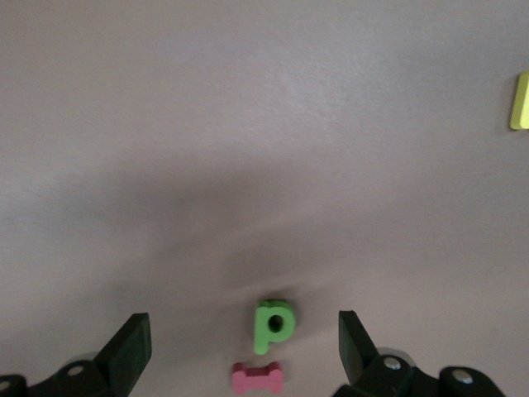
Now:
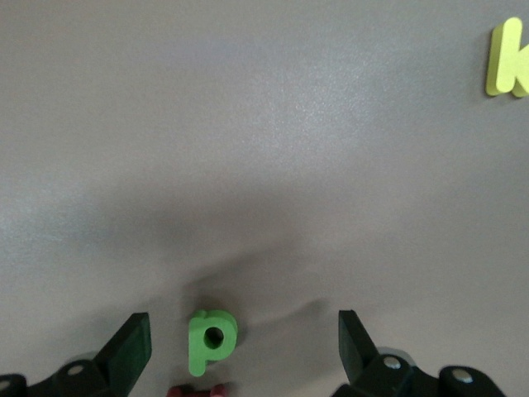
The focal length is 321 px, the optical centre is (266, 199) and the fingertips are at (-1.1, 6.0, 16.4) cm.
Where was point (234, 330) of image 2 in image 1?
[292, 317]
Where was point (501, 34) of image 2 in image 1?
[526, 81]
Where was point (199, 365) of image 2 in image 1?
[263, 345]
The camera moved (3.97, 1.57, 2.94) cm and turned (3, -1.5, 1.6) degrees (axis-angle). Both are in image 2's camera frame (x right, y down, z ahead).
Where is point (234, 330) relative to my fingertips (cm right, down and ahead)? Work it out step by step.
In image 1: (292, 317)
Lens distortion: small
Corrected for the turn = (292, 317) rotated by (-3, 1.5, -1.6) degrees = (305, 336)
Disparity in x = 305 - 234 = 71 px
Pixels from centre = 305 - 266 = 39 px
Depth = (focal length · move right - pixels from centre · move ahead) / disparity = (321 · 3.97 - 39 · 2.94) / 71 = (1274.37 - 114.66) / 71 = 1159.71 / 71 = 16.3 cm
Right of the camera = (x - centre x) · depth / focal length = (234 - 266) · 16.3 / 321 = -1.6 cm
Down from the camera = (y - centre y) · depth / focal length = (330 - 199) · 16.3 / 321 = 6.7 cm
From the fingertips = (right, down, depth) - fingertips = (-1.6, 6.7, 16.3) - (-1.1, 6.0, 16.4) = (-0.5, 0.7, -0.1) cm
Between the fingers? yes
